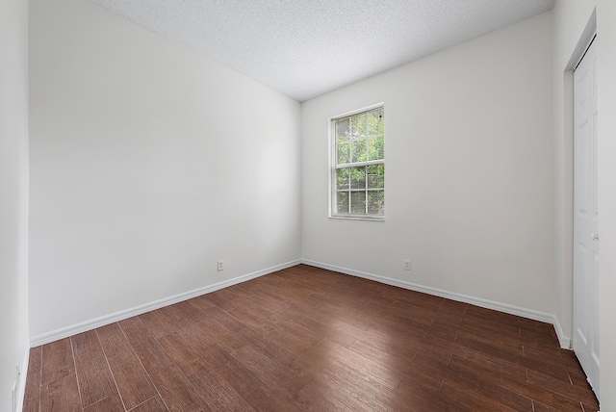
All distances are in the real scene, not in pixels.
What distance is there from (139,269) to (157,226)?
438 mm

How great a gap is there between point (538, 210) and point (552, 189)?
0.21 meters

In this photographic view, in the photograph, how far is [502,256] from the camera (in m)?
2.39

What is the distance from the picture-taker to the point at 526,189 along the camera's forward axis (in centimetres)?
225

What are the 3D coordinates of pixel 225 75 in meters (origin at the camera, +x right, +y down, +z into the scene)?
(-1.05, -1.67, 3.09)

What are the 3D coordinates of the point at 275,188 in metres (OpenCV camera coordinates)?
(-0.51, -0.28, 3.78)

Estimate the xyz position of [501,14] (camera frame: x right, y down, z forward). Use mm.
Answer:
(1779, -1753, 2213)

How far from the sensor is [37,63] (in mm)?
1846

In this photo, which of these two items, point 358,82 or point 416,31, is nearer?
point 416,31

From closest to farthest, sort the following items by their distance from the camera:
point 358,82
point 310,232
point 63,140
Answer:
1. point 63,140
2. point 358,82
3. point 310,232

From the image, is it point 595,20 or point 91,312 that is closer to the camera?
point 595,20

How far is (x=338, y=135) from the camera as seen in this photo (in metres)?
3.88

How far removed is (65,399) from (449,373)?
229 cm

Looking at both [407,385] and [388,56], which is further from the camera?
[388,56]

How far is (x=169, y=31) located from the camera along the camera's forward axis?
246 centimetres

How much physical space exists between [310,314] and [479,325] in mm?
1515

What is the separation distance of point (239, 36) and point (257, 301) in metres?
2.85

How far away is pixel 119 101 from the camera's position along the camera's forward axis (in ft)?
7.38

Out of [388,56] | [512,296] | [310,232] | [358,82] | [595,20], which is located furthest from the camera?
[310,232]

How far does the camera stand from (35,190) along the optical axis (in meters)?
1.84

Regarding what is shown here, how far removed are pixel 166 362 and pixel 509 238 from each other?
10.3 feet

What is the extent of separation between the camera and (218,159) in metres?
3.03

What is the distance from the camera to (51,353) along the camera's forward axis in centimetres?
176
